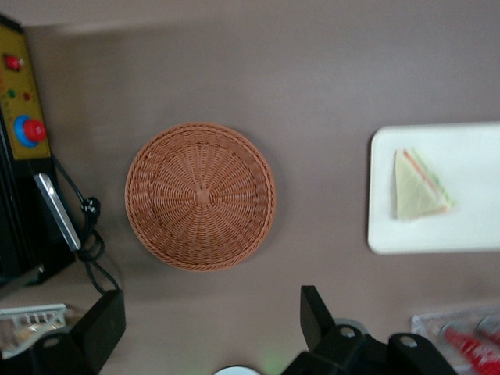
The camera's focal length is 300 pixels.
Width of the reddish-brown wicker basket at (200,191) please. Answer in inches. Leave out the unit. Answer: 11.5
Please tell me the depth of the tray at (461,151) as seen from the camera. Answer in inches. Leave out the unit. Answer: 24.6
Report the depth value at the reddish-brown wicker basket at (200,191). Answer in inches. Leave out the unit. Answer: 24.6
